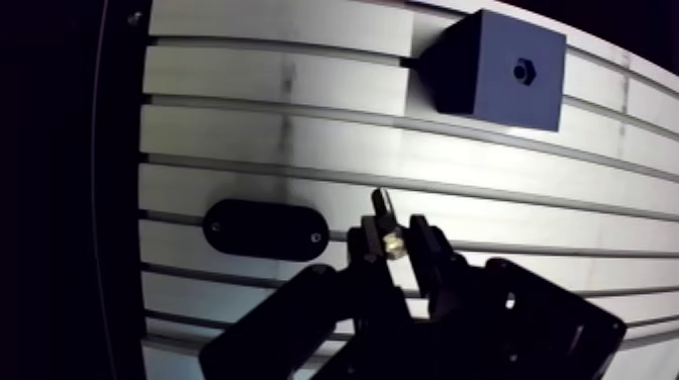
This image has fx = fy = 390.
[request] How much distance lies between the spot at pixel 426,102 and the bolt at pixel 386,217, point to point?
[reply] Around 163 mm, point to point.
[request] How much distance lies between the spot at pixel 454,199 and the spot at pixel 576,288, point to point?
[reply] Around 196 mm, point to point.
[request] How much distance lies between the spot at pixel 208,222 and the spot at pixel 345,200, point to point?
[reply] Around 114 mm, point to point.
